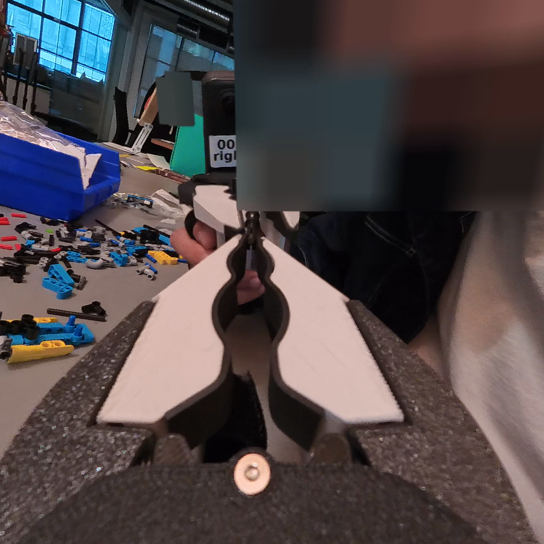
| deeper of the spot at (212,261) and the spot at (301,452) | The spot at (301,452) |
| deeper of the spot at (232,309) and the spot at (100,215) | The spot at (100,215) |
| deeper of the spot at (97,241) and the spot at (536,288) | The spot at (97,241) |
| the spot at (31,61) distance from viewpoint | 2931 mm |
